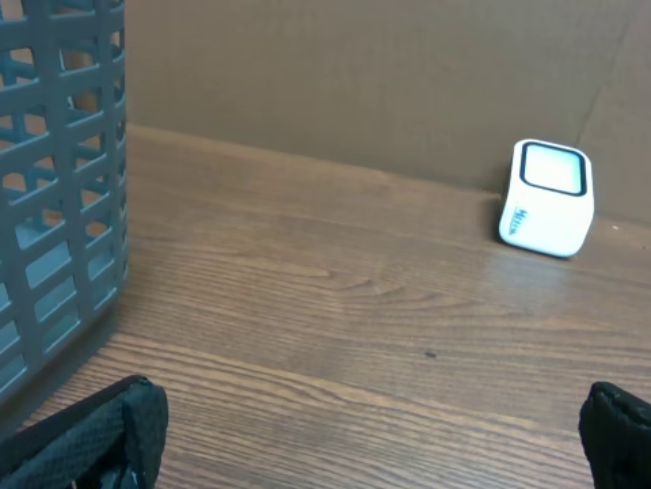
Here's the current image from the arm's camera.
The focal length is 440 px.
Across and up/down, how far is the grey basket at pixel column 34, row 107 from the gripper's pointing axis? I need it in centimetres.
left: 13.7 / up: 4.4
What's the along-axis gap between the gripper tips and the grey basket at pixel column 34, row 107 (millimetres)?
114
